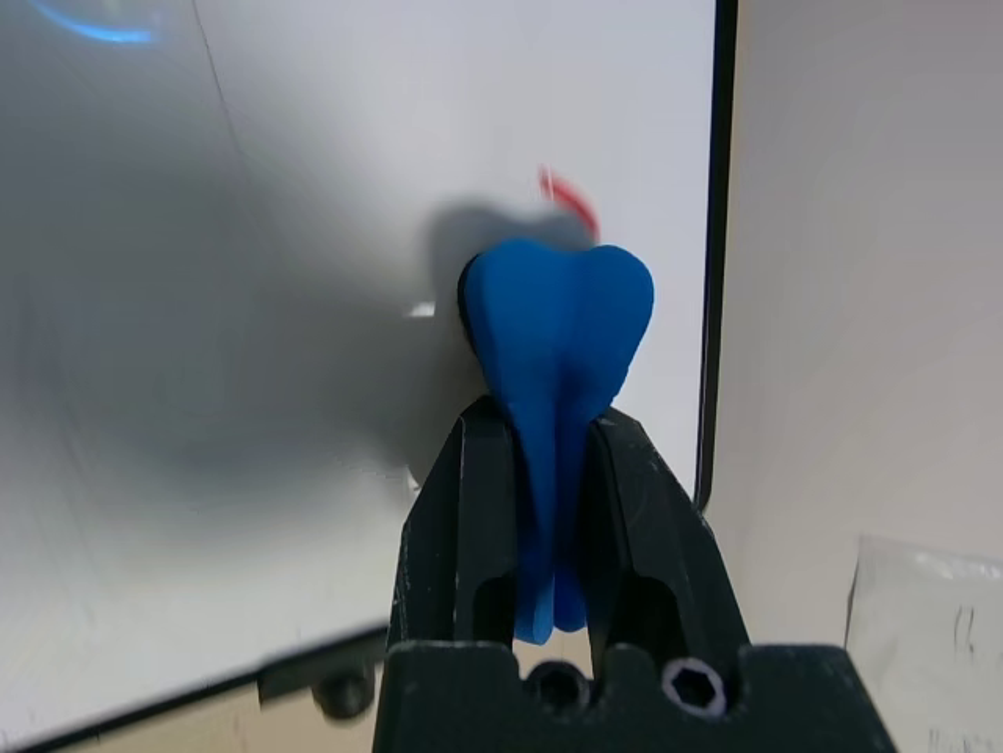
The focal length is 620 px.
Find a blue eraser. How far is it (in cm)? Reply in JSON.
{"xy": [558, 320], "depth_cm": 10.8}
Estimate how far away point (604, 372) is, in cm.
10.9
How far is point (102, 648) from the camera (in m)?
0.112
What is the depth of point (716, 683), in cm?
6.2
